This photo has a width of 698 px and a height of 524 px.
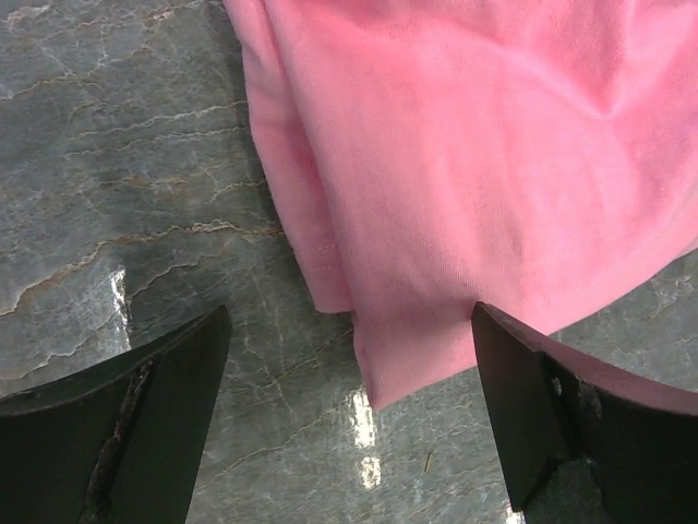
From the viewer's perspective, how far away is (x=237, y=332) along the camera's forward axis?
0.509ft

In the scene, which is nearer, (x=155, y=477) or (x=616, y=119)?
(x=155, y=477)

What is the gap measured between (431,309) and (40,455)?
11.2 centimetres

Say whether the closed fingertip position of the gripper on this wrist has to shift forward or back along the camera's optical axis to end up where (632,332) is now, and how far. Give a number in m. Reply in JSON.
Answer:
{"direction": "forward", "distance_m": 0.060}

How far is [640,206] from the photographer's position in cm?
15.9

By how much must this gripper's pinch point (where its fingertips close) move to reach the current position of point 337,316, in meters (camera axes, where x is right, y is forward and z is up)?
(-0.005, 0.017, -0.002)

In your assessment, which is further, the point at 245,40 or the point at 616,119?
the point at 616,119

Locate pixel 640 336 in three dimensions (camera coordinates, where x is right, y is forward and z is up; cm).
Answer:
(14.2, 21.1, -3.6)

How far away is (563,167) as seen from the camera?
0.513 feet

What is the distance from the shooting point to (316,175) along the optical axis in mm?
139

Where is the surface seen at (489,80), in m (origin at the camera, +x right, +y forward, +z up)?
(0.047, 0.148, 0.064)

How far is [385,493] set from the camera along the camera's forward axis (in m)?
0.17

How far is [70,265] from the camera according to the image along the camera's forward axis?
0.14 meters

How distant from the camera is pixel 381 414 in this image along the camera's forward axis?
0.17 m

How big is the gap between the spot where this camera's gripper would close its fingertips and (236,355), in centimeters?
4.5

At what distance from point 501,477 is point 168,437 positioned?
0.502 ft

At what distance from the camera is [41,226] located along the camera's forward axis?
13.6 centimetres

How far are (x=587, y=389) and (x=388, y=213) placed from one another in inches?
3.12

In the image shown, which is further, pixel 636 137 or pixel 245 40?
pixel 636 137

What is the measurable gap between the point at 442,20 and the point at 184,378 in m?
0.14

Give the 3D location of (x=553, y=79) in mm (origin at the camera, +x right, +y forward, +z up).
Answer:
(72, 154, 67)

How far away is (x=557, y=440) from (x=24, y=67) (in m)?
0.18

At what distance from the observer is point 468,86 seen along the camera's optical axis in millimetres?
146

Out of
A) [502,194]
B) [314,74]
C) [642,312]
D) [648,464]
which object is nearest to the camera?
[648,464]

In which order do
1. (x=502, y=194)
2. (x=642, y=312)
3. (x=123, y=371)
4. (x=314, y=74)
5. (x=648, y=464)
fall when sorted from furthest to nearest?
(x=642, y=312)
(x=502, y=194)
(x=314, y=74)
(x=123, y=371)
(x=648, y=464)

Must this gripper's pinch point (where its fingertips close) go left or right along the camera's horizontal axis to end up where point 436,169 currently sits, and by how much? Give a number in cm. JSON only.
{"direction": "right", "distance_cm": 2.9}

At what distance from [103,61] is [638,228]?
198mm
